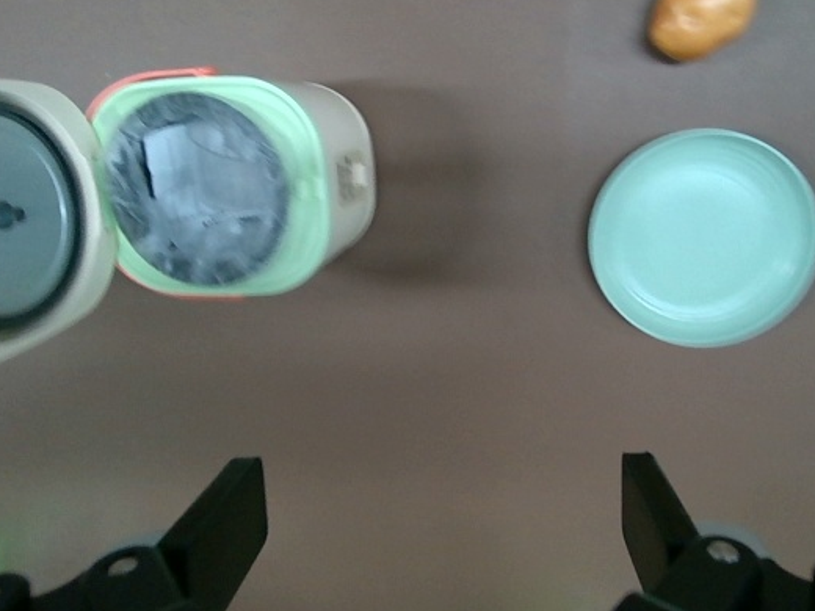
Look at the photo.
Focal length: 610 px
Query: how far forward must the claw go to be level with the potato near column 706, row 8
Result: 34.2 centimeters.
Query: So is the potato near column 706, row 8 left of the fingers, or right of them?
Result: Right.
